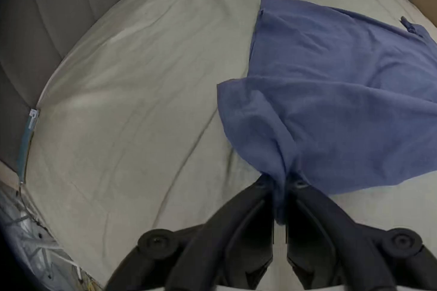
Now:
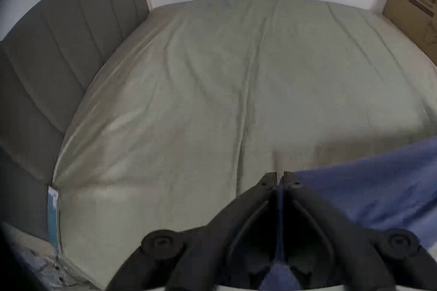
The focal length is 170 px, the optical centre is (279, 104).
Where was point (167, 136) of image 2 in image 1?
[172, 40]
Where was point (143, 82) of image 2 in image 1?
[158, 4]
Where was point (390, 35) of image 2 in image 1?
[417, 16]
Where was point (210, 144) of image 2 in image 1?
[223, 48]
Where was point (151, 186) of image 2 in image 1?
[135, 88]
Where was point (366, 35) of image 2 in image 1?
[394, 7]
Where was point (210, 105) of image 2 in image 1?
[230, 18]
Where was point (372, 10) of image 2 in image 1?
out of view
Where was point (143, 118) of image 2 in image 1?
[149, 28]
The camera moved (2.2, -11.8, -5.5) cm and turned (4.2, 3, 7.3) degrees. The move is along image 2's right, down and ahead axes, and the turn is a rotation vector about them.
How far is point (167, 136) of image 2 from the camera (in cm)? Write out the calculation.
Match in image 1: (172, 40)
Lens distortion: too large to triangulate
Estimated depth ≈ 26.5 cm
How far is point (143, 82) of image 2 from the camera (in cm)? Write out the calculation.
Match in image 1: (158, 4)
Lens distortion: too large to triangulate
Estimated depth ≈ 33.9 cm
